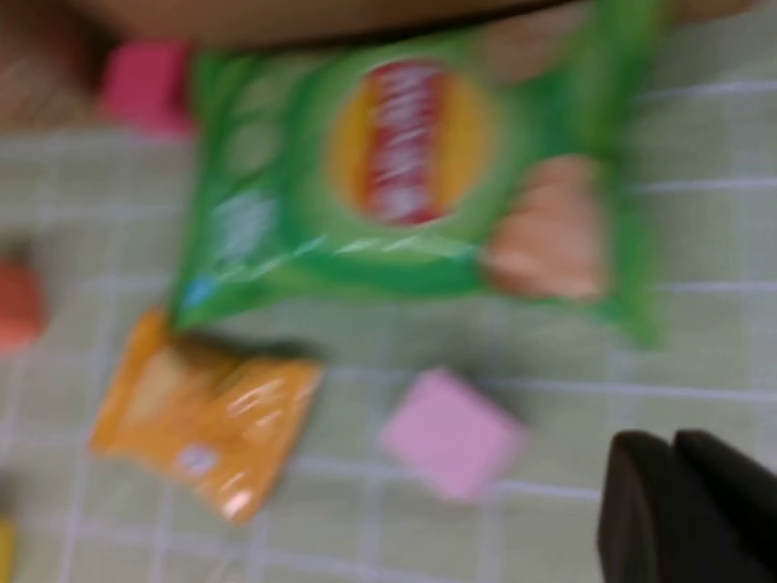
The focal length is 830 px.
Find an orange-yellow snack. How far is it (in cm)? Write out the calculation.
Location: (212, 416)
Edges: (116, 375), (290, 448)
Span in pixels = √((290 - 116)² + (448 - 375)²) = 189 px
True span ≈ 8.8 cm
Distance from the camera = focal length × true span / span in pixels = 830 × 8.8 / 189 = 38.6 cm
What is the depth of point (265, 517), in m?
0.36
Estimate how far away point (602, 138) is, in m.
0.31
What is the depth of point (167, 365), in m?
0.37
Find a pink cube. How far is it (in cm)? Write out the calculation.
Location: (451, 434)
Edges: (422, 477), (481, 397)
Span in pixels = √((481 - 422)² + (477 - 397)²) = 99 px
True span ≈ 3.6 cm
Distance from the camera = focal length × true span / span in pixels = 830 × 3.6 / 99 = 30.2 cm
